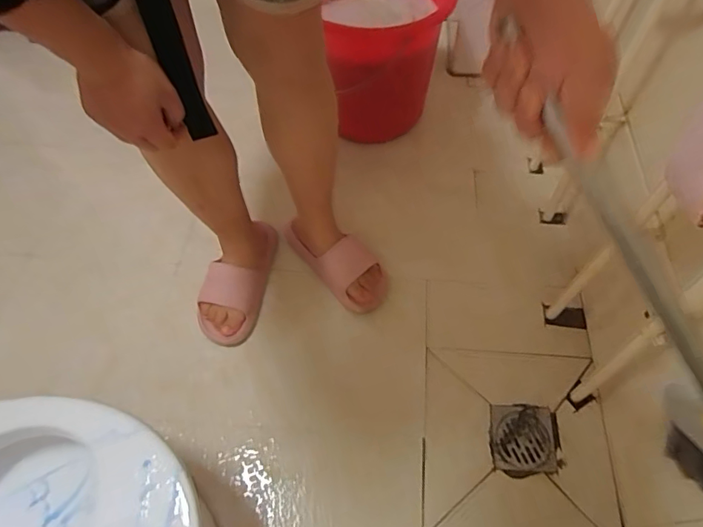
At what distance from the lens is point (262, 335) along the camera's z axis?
33.67 inches

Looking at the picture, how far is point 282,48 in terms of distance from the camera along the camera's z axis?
576mm

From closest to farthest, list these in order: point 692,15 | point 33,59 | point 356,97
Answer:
point 692,15, point 356,97, point 33,59

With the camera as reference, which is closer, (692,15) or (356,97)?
(692,15)

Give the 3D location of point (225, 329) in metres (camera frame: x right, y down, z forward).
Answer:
(-0.223, 0.118, 0.858)

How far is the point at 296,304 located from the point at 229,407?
208 millimetres

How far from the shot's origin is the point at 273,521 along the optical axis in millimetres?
698

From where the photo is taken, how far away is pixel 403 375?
2.651 feet

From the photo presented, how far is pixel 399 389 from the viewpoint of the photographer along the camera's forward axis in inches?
31.34

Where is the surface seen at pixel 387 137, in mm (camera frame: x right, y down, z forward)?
(82, -283, 1051)

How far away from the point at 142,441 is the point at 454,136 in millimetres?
948

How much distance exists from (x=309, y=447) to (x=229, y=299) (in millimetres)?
295

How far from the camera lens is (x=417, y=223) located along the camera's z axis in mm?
1040

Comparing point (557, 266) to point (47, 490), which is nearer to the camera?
point (47, 490)

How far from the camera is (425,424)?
0.78 m

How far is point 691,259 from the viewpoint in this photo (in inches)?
20.32

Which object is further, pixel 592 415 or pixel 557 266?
pixel 557 266

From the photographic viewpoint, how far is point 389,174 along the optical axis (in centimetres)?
112.4

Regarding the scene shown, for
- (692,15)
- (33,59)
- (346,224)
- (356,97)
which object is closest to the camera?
(692,15)

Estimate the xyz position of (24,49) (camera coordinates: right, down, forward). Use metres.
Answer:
(-0.955, -0.627, 1.455)

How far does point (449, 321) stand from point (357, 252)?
0.730 ft

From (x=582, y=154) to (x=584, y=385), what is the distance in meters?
0.62

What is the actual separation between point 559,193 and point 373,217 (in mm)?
407
